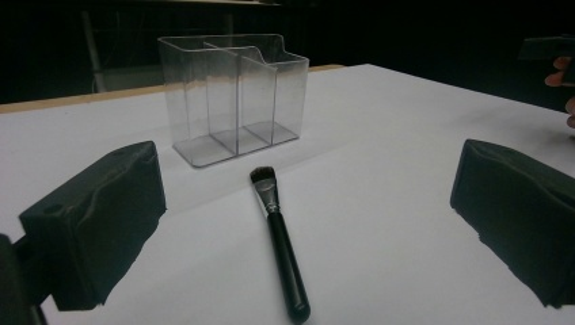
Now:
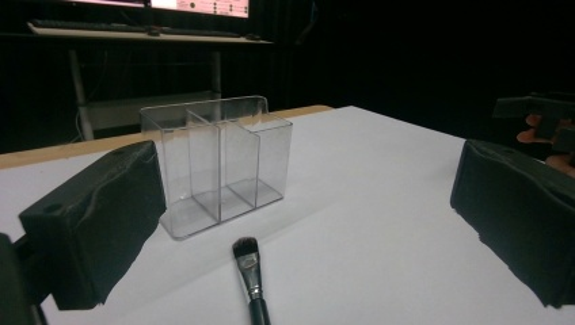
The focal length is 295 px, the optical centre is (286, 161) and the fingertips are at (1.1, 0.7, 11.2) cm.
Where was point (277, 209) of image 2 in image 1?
[293, 146]
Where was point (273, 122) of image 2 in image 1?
[289, 61]
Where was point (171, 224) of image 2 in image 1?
[191, 155]
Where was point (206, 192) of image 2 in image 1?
[224, 131]
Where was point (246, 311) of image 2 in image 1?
[264, 224]
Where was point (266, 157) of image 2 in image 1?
[282, 102]
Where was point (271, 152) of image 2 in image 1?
[287, 94]
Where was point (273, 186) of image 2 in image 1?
[288, 128]
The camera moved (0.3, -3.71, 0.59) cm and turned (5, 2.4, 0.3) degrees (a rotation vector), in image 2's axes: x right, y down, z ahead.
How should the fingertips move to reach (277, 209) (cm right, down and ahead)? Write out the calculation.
In image 1: (293, 146)
Lens distortion: small
Corrected for the turn = (293, 146) rotated by (-5, -2.4, -0.3) degrees = (281, 172)
Shift in y = 172 - 209 = -37 px
Pixels from centre = 172 - 161 = 11 px
Depth = (focal length * move down - pixels from centre * move ahead) / shift = (295 * (-3.71) - 11 * 0.59) / (-37) = (-1094.45 - 6.49) / (-37) = -1100.94 / (-37) = 29.8 cm
Right of the camera = (x - centre x) * depth / focal length = (277 - 286) * 29.8 / 295 = -0.9 cm
Down from the camera = (y - centre y) * depth / focal length = (209 - 161) * 29.8 / 295 = 4.8 cm
From the fingertips = (right, down, depth) - fingertips = (-0.9, 4.8, 29.8) - (1.1, 0.7, 11.2) = (-2.0, 4.1, 18.6) cm
Between the fingers? no
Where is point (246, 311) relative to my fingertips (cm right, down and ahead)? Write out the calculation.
In image 1: (264, 224)
Lens distortion: small
Corrected for the turn = (264, 224) rotated by (-5, -2.4, -0.3) degrees = (251, 252)
Shift in y = 252 - 311 = -59 px
Pixels from centre = 252 - 161 = 91 px
Depth = (focal length * move down - pixels from centre * move ahead) / shift = (295 * (-3.71) - 91 * 0.59) / (-59) = (-1094.45 - 53.69) / (-59) = -1148.14 / (-59) = 19.5 cm
Right of the camera = (x - centre x) * depth / focal length = (246 - 286) * 19.5 / 295 = -2.6 cm
Down from the camera = (y - centre y) * depth / focal length = (311 - 161) * 19.5 / 295 = 9.9 cm
From the fingertips = (right, down, depth) - fingertips = (-2.6, 9.9, 19.5) - (1.1, 0.7, 11.2) = (-3.7, 9.2, 8.3) cm
Between the fingers? no
